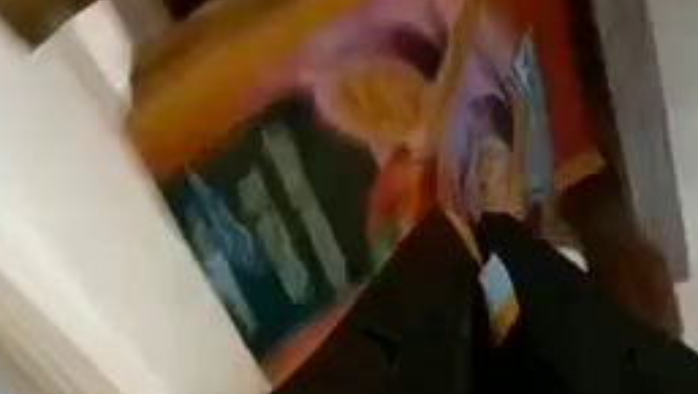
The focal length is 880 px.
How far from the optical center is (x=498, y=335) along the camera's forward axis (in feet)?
0.288

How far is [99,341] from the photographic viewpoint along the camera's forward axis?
0.842 ft

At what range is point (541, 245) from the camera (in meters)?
0.094

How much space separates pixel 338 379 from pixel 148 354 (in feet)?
0.663

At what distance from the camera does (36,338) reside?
0.257 m

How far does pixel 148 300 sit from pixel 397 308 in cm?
17.8

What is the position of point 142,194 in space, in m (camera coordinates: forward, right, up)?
(0.222, -0.050, 0.001)

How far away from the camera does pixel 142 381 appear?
0.266 meters

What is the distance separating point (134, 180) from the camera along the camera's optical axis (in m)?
0.220

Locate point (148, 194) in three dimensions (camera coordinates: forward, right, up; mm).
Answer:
(222, -49, 1)

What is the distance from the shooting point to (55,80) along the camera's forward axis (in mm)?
204

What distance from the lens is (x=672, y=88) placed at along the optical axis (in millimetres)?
191

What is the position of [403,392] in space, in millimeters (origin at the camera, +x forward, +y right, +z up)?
(65, 4, -14)

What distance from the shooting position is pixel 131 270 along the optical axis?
0.785ft
